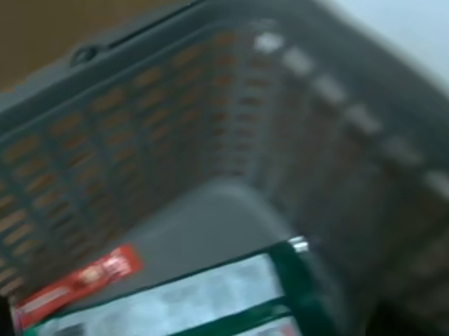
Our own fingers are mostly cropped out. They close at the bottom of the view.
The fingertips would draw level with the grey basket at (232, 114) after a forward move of 34.8cm.
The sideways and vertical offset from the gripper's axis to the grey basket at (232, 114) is 3.8cm to the right and 7.8cm down.
